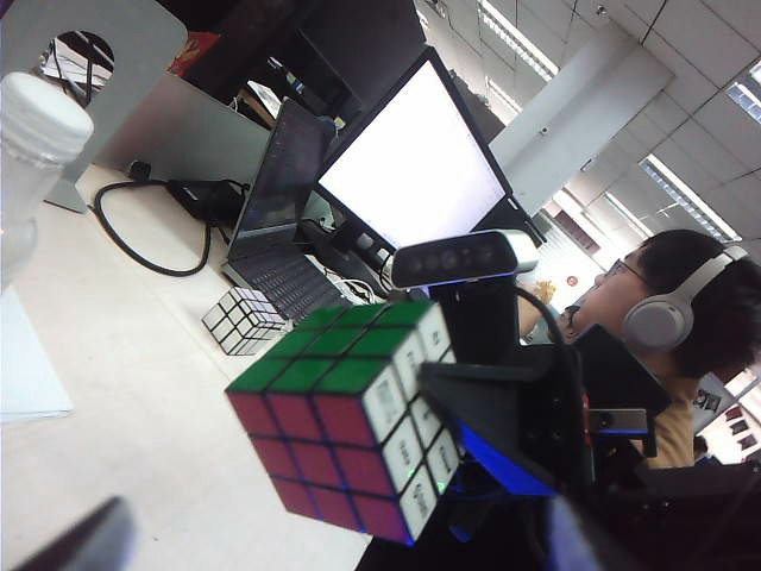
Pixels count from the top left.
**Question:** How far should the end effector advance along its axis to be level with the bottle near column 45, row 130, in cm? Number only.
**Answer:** 17.5

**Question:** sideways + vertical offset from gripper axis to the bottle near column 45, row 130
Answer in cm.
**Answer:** left 14.4 and up 2.4

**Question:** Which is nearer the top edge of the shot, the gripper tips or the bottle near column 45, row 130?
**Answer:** the bottle near column 45, row 130

